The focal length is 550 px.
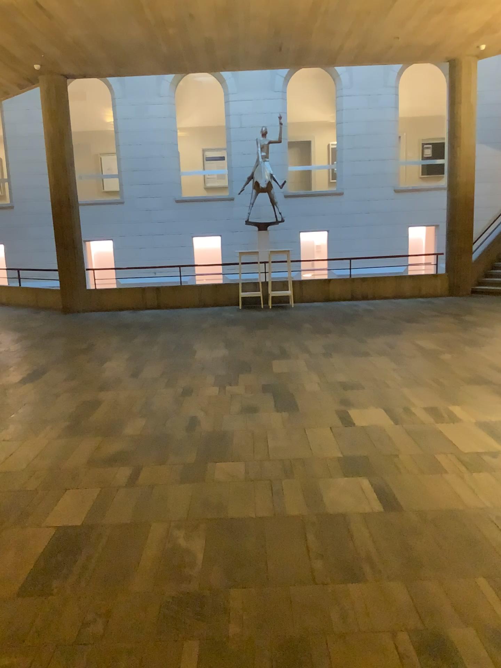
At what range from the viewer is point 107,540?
2.85 m

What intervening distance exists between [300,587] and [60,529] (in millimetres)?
1349

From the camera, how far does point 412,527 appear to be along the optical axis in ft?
9.41

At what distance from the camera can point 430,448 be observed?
384cm

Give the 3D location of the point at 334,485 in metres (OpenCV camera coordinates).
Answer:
(0.51, 0.96, 3.37)

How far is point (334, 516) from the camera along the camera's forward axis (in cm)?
300

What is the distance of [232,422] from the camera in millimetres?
4559

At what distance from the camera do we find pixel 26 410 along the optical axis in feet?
16.2

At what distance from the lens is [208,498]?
3.27 meters

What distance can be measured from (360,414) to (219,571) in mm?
2318

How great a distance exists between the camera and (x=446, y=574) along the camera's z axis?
247 cm

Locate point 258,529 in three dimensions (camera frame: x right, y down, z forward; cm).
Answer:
(5, 106, 290)

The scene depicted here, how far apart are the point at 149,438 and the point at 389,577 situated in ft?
7.45

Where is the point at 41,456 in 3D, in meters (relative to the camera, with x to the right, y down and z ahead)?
(-1.48, 0.92, 3.94)

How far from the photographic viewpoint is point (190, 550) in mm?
2734

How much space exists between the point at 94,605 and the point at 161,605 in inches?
11.4
